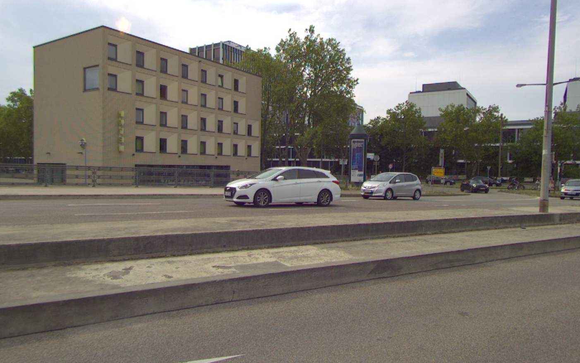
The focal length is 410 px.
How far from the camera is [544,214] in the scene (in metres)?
11.9

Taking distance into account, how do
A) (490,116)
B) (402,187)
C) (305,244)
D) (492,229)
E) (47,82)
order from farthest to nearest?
(490,116), (47,82), (402,187), (492,229), (305,244)

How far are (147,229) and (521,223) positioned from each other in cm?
926

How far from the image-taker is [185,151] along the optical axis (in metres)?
46.2

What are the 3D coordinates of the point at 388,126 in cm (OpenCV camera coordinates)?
(1830, -994, 7811)

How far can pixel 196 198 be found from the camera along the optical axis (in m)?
16.4

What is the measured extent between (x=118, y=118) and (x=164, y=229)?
35.9 m

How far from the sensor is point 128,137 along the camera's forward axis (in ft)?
129

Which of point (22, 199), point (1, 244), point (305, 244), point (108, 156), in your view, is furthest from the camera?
point (108, 156)

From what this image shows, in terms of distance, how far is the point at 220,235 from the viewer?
622cm

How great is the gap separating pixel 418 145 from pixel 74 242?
7679 cm

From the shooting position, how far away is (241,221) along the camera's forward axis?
278 inches

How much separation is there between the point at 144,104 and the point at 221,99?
12.4 m

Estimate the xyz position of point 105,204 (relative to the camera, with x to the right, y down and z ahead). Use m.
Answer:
(-5.75, 0.70, 12.29)

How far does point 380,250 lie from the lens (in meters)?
6.46

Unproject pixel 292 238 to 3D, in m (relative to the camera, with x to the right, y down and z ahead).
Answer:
(0.03, 0.95, 7.02)

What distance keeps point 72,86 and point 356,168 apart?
93.7 ft

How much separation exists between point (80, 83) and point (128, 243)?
38749mm

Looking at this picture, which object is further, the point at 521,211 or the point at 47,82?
the point at 47,82

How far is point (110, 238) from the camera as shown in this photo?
5.43 metres

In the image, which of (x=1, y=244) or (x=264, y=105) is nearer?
(x=1, y=244)

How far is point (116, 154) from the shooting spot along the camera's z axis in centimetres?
3834

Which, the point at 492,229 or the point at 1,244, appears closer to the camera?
the point at 1,244
